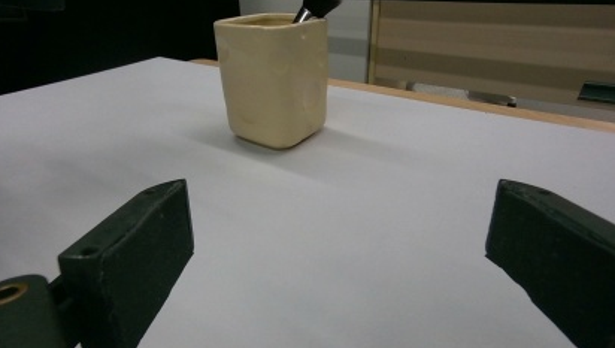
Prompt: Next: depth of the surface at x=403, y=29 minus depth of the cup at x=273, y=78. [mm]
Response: 1110

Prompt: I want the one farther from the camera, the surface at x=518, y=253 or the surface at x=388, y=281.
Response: surface at x=388, y=281

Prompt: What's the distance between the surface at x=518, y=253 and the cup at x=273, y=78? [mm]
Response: 225

